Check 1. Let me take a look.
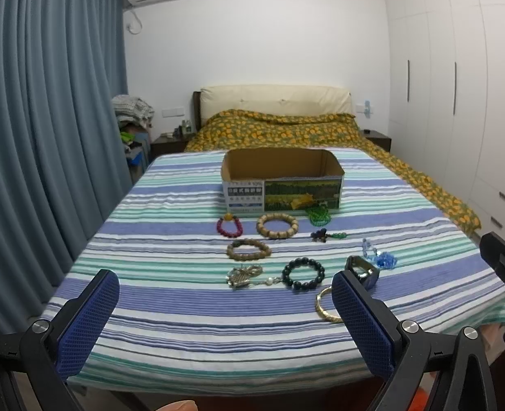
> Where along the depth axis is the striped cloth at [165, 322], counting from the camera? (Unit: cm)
31.5 centimetres
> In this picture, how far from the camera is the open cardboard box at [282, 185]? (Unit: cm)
56.0 centimetres
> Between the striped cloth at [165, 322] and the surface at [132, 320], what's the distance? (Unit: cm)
5.2 centimetres
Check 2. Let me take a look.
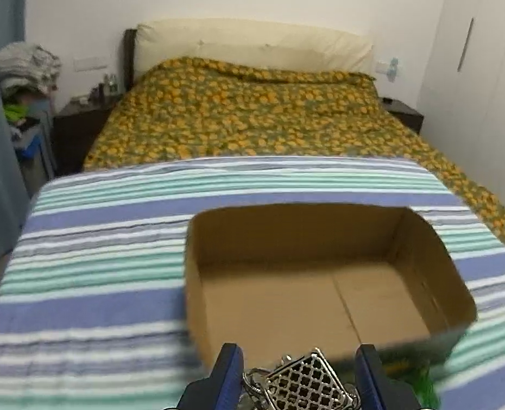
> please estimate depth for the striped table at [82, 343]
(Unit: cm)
32.6 centimetres
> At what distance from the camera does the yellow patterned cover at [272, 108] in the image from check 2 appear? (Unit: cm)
194.2 centimetres
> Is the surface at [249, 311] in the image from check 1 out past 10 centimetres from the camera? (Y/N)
Y
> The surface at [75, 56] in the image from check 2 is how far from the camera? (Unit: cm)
201.0 centimetres
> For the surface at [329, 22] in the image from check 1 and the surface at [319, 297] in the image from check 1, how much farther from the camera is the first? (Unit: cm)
188.4 centimetres
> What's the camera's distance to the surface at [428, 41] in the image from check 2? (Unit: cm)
239.2 centimetres
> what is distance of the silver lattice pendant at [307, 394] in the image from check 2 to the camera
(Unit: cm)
10.2 centimetres
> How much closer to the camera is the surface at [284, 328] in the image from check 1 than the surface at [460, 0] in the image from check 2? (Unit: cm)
168.8 centimetres
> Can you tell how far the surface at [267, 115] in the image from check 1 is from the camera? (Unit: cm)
249.1 centimetres
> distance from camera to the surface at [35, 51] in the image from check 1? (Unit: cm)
86.5 centimetres
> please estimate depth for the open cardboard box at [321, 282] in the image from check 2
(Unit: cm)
42.1 centimetres
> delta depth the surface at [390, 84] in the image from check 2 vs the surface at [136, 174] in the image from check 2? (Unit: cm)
193.9 centimetres
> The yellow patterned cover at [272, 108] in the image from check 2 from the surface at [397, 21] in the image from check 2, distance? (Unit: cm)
141.9 centimetres
